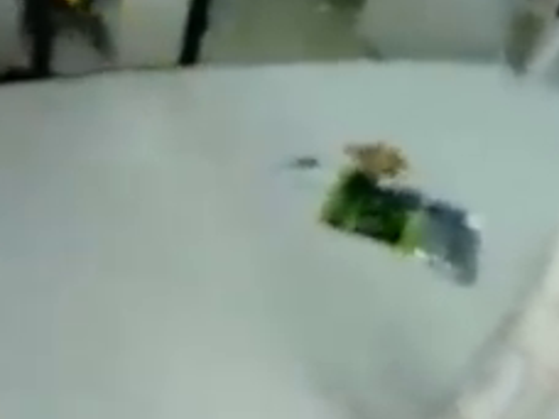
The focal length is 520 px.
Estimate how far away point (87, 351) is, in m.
0.310
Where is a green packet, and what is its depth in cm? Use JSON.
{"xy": [393, 214], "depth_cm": 51.9}
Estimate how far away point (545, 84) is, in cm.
166.2
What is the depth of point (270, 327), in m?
0.370
